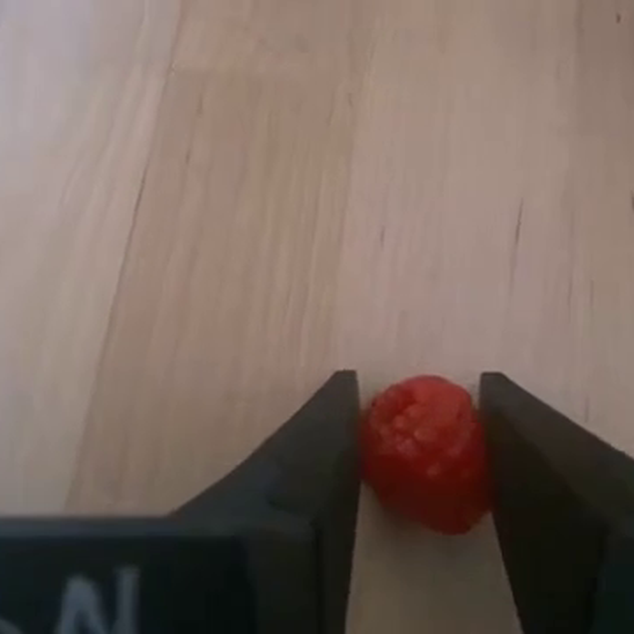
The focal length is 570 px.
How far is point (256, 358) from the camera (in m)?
0.10
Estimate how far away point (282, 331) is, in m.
0.10
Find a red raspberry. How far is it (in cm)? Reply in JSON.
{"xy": [425, 465], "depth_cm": 8.6}
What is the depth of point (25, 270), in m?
0.11
